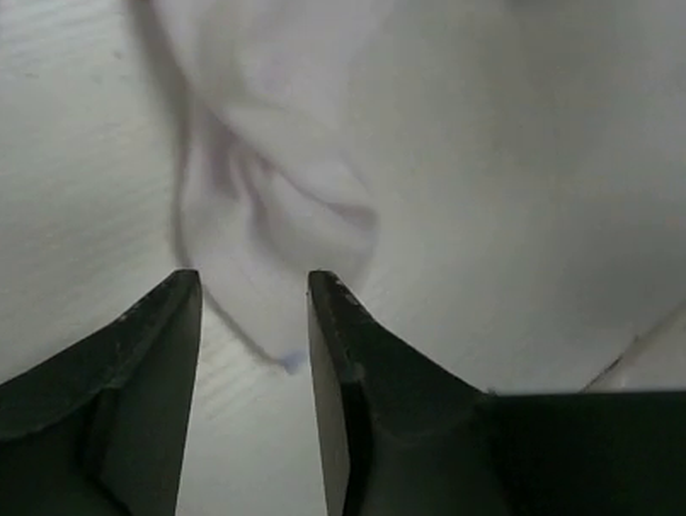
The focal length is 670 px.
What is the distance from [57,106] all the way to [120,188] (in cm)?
2.8

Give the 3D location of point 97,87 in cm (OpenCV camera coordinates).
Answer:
(-6.9, -4.8, 17.8)

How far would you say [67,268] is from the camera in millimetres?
178

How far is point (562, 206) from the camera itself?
28.3 centimetres

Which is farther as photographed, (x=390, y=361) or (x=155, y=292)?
(x=155, y=292)

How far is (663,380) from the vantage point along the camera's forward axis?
0.314 meters

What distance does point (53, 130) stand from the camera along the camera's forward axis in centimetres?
17.3

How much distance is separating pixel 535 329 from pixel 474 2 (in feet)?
0.428

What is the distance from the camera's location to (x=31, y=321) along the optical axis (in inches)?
6.83

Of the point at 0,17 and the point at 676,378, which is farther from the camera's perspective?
the point at 676,378

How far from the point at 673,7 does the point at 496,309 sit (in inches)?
6.80

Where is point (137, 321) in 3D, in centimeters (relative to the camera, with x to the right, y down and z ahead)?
(-3.4, 1.0, 10.7)

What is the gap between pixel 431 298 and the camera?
9.76 inches

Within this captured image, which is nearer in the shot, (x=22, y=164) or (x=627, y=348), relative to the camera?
(x=22, y=164)

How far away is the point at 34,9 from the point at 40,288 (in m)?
0.076

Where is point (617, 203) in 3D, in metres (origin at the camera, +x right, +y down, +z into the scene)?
(0.119, -0.024, 0.301)

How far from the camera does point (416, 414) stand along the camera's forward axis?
0.073 m

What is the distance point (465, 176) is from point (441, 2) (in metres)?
0.065

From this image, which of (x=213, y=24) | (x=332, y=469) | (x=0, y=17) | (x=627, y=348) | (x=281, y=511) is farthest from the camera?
(x=627, y=348)

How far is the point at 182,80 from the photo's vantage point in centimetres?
19.1

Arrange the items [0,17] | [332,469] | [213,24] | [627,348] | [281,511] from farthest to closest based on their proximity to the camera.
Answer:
[627,348] → [281,511] → [213,24] → [0,17] → [332,469]

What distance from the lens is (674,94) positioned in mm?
320

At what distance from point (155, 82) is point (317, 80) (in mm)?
55
